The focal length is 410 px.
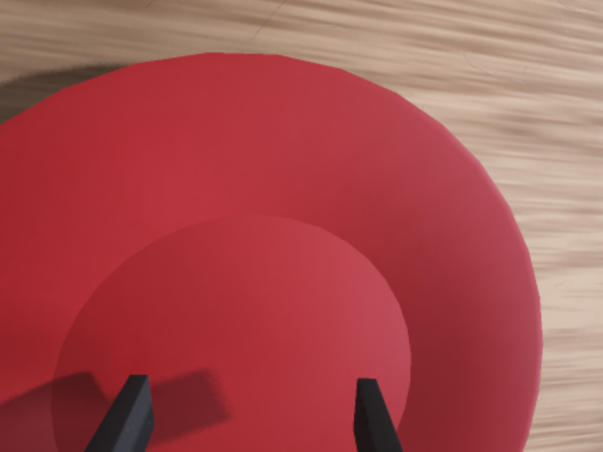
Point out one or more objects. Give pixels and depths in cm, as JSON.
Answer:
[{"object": "plate", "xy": [203, 279], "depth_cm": 14.0}]

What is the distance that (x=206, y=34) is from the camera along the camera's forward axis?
13.2 cm

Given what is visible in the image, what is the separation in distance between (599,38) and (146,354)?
8.49 inches

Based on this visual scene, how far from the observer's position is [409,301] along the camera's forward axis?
16.4 cm

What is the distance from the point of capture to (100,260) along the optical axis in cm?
12.7

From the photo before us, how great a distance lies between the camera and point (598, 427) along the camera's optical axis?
214 mm

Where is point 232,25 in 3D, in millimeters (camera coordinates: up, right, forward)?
(65, -23, 134)

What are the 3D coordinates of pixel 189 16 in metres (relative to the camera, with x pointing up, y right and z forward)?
(0.067, -0.036, 0.130)

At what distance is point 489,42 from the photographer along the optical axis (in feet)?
0.54

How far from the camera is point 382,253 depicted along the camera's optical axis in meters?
0.16

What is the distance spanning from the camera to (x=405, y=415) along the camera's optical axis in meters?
0.17

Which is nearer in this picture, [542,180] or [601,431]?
[542,180]

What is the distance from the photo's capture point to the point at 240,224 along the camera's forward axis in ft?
0.46

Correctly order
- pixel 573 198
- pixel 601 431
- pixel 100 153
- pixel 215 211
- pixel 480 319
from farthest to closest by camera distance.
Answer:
pixel 601 431 → pixel 573 198 → pixel 480 319 → pixel 215 211 → pixel 100 153

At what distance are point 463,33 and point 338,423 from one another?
157mm

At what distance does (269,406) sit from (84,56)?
13.5 centimetres

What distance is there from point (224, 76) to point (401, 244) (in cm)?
8.6

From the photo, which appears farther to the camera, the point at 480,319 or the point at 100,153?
the point at 480,319
